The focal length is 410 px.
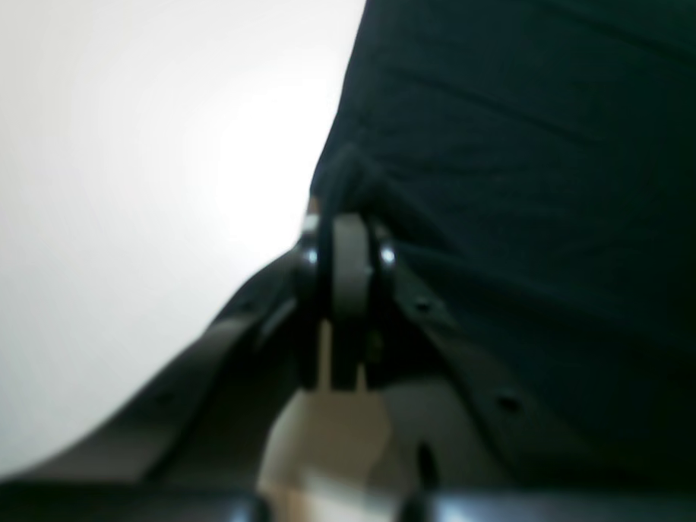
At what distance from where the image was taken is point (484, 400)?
62mm

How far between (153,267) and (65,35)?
147 millimetres

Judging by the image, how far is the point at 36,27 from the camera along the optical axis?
21.8cm

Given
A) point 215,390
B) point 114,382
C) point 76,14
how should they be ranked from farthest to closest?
point 76,14 → point 114,382 → point 215,390

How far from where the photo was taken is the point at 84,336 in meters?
0.17

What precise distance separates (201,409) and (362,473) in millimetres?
125

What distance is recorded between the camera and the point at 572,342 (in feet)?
0.59

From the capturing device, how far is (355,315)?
101 mm

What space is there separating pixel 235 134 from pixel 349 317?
14.8cm

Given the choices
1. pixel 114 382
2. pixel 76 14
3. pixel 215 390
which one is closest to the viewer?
pixel 215 390

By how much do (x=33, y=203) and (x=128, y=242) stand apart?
0.157 ft

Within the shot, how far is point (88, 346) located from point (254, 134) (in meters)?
0.13

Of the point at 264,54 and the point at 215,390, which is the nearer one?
the point at 215,390

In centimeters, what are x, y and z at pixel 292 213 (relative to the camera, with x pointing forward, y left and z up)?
(20.0, 2.7, 2.3)

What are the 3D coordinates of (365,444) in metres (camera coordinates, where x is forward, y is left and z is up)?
(0.167, -0.007, -0.075)

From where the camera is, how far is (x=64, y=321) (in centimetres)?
16.8

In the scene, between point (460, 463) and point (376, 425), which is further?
point (376, 425)

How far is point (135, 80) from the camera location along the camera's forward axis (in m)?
0.21

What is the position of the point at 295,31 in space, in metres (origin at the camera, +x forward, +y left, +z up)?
(0.242, 0.031, 0.134)

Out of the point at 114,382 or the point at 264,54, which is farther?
the point at 264,54

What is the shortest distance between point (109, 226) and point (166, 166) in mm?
39

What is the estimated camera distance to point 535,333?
0.595ft

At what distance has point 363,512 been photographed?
6.24 inches
